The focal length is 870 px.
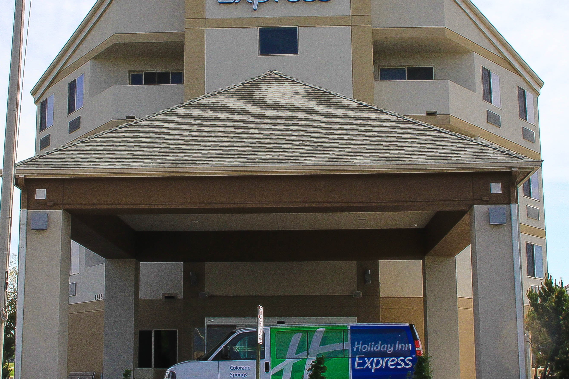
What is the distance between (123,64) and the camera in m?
31.1

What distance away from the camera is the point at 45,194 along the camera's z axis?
17.5 metres

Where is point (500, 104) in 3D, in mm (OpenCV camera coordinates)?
(7822, -3117, 32067)

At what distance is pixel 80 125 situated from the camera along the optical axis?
30.9 meters

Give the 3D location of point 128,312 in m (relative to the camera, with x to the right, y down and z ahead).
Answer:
(-4.41, 3.47, 24.68)

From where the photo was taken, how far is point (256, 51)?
90.6 ft

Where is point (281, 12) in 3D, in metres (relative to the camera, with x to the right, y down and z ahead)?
(-0.10, -5.67, 27.82)

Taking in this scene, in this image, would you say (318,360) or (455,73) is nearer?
(318,360)

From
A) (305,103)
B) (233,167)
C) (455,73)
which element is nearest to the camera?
(233,167)

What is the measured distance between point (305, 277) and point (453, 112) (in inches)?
289

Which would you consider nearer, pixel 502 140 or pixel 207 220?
pixel 207 220

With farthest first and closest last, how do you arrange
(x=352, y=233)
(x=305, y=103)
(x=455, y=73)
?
(x=455, y=73) > (x=352, y=233) > (x=305, y=103)

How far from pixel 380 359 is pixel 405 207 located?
319cm

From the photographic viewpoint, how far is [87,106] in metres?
30.6

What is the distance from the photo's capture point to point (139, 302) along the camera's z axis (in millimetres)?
26577

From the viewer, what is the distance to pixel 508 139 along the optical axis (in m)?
32.2

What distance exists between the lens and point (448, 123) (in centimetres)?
2835

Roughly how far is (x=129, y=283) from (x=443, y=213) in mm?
9451

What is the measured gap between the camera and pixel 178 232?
974 inches

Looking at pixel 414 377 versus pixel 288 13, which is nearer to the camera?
pixel 414 377

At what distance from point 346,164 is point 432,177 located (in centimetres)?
177

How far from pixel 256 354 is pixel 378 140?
209 inches

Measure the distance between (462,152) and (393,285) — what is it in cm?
1003
